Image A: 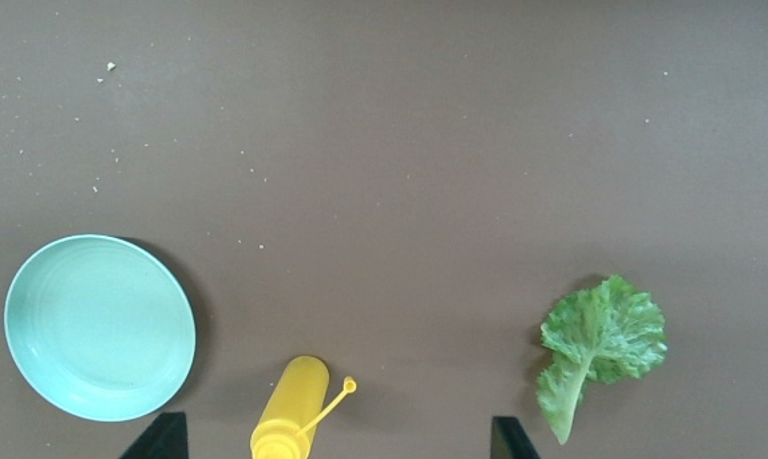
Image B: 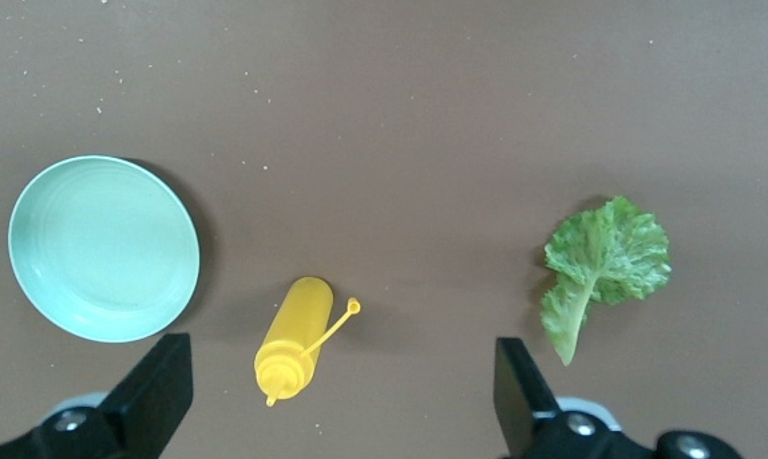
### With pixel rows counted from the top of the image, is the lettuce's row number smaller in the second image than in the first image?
yes

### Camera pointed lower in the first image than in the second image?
no

